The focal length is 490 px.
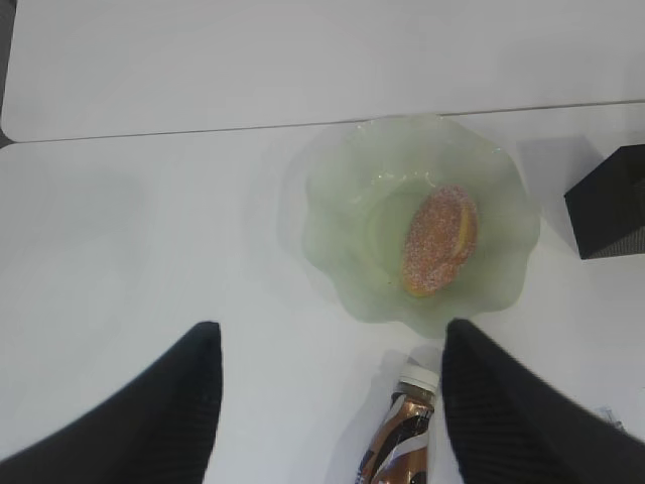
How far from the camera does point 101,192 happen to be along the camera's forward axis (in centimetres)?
53.2

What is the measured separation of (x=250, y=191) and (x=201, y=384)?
437 mm

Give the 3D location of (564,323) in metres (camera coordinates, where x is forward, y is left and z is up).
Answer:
(0.482, -0.233, -0.095)

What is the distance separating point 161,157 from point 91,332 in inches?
7.61

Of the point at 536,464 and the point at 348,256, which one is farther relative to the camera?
the point at 348,256

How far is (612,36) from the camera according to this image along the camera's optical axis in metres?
0.586

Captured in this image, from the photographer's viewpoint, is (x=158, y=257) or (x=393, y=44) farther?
(x=393, y=44)

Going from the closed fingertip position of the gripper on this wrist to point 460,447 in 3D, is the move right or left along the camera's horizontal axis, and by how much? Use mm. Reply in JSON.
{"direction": "right", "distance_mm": 27}

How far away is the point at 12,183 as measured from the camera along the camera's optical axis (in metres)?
0.537

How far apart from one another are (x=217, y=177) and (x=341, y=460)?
12.02 inches

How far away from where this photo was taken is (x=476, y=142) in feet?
1.604

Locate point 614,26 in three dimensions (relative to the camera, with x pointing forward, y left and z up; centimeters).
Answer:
(59.1, -34.4, 23.5)

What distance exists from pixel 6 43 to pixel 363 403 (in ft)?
1.921

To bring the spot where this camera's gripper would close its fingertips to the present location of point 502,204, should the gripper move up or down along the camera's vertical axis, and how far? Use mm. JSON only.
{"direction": "up", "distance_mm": 52}

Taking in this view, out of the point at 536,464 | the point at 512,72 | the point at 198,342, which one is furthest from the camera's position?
the point at 512,72

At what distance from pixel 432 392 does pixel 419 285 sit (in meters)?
0.093

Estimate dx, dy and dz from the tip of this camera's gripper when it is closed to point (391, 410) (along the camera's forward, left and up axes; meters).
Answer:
(0.307, -0.056, -0.128)

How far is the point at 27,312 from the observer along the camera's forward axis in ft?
1.618

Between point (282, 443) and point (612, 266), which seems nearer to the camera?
point (282, 443)

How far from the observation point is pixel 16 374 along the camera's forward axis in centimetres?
47.4

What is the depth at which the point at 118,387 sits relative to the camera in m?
0.469

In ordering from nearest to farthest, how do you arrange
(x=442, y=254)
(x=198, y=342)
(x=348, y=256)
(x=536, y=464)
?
(x=536, y=464) → (x=198, y=342) → (x=442, y=254) → (x=348, y=256)

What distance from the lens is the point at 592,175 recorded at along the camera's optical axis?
0.466 m

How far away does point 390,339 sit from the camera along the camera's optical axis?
0.479 m

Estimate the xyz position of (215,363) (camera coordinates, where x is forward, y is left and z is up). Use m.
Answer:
(0.113, 0.025, -0.031)

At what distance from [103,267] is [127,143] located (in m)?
0.140

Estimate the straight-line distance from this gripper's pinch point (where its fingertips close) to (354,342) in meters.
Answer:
0.368
